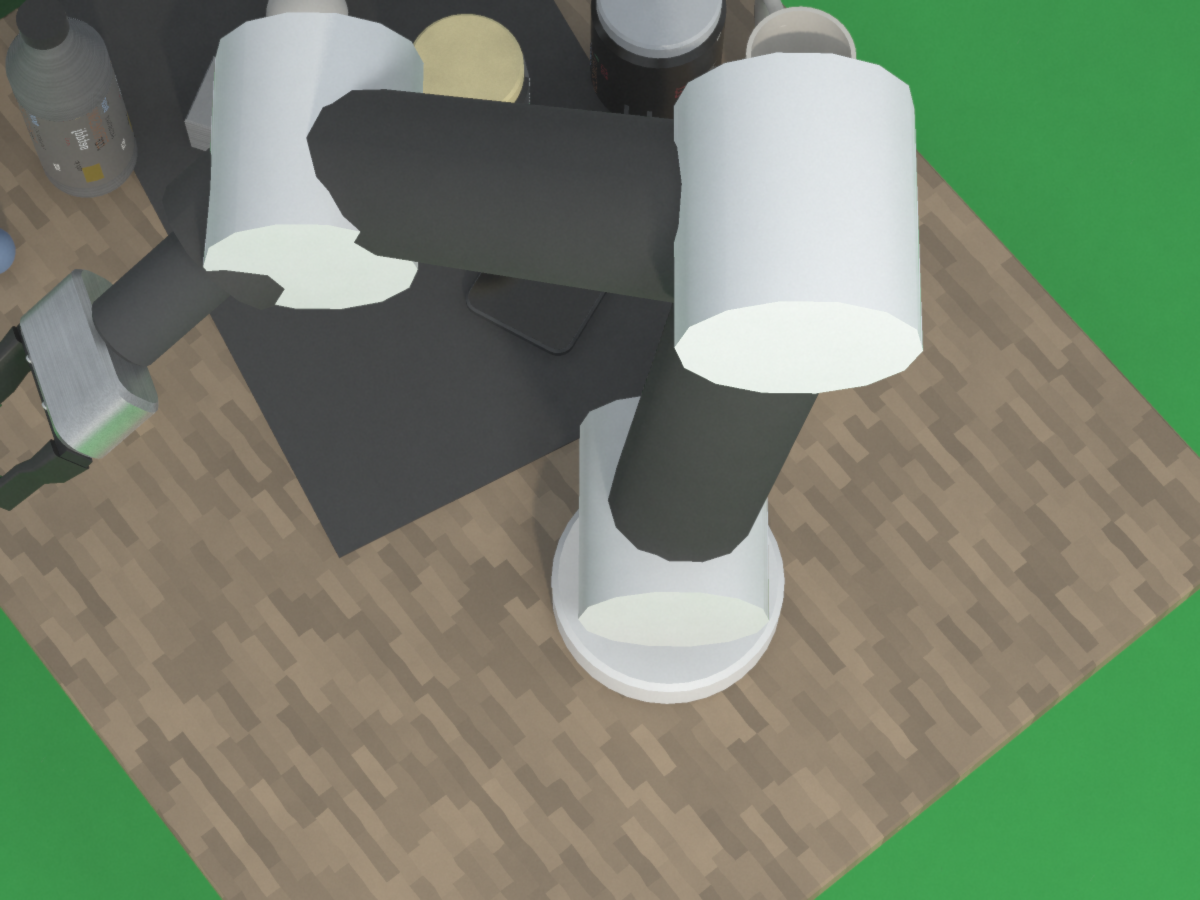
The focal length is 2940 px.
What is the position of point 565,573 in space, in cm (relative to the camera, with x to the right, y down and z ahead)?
(-2.1, 7.6, 180.4)

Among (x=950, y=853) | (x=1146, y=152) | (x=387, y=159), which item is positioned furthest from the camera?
(x=1146, y=152)

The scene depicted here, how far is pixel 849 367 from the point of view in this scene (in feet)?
4.317

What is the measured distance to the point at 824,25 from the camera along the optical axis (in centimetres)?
186.8

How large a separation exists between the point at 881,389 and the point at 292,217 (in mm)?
550

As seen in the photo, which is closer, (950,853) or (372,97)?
(372,97)

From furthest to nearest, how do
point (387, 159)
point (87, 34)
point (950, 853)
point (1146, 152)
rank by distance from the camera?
point (1146, 152)
point (950, 853)
point (87, 34)
point (387, 159)

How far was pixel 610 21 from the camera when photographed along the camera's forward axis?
1.848m

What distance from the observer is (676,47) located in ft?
6.049

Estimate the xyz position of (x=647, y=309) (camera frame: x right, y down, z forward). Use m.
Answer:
(0.031, -0.091, 1.901)

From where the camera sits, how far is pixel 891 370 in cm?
131.9

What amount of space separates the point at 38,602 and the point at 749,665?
445 mm

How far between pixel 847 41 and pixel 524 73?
0.683 ft

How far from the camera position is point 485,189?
1.386 metres

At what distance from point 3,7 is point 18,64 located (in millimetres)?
642

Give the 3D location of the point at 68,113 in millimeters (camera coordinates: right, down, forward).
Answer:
(-328, -208, 1812)

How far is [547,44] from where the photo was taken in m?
1.966

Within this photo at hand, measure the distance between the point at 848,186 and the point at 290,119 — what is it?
0.338m

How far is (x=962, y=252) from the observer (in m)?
1.919

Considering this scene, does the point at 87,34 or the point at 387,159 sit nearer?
the point at 387,159

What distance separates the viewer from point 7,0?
2404 mm

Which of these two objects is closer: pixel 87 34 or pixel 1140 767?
pixel 87 34

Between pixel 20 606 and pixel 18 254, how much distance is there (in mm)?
240
